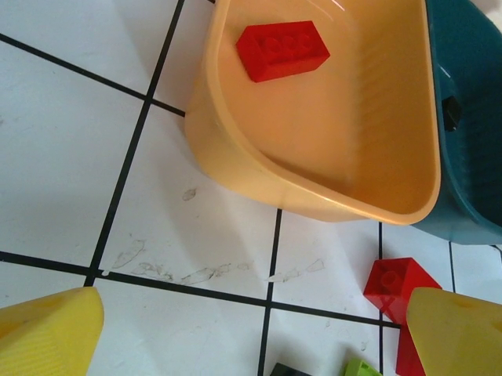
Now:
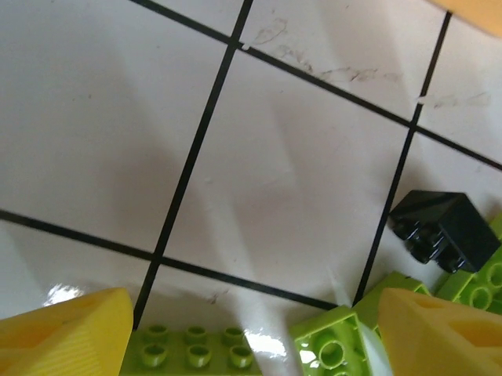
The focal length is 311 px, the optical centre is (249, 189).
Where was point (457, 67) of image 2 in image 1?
[294, 245]
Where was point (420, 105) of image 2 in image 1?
[271, 283]
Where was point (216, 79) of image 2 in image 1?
hidden
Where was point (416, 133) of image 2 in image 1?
[272, 309]
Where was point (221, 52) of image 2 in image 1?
[80, 284]
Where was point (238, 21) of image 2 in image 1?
[96, 251]
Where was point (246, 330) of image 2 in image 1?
out of view
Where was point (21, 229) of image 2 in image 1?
out of view
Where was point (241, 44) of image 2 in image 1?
[101, 271]
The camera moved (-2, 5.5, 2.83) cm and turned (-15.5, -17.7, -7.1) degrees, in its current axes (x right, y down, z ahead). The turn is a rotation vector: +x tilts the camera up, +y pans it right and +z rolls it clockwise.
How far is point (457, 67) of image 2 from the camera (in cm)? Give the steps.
Match in image 1: (294, 245)
Lens distortion: small
With the camera's turn undone = (294, 245) rotated by (15.5, 17.7, 7.1) degrees = (396, 173)
Disparity in y = 173 - 67 = 106 px
Pixels from centre = 173 - 189 = -16 px
Depth = (focal length · move down - pixels from centre · move ahead) / disparity = (311 · 5.5 - (-16) · 2.83) / 106 = (1710.5 - (-45.28)) / 106 = 1755.78 / 106 = 16.6 cm
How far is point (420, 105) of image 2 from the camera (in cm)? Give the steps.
Match in image 1: (271, 283)
Lens distortion: small
With the camera's turn undone = (271, 283) rotated by (15.5, 17.7, 7.1) degrees = (363, 207)
Disparity in y = 207 - 105 = 102 px
Pixels from centre = 207 - 189 = 18 px
Depth = (focal length · move down - pixels from centre · move ahead) / disparity = (311 · 5.5 - 18 · 2.83) / 102 = (1710.5 - 50.94) / 102 = 1659.56 / 102 = 16.3 cm
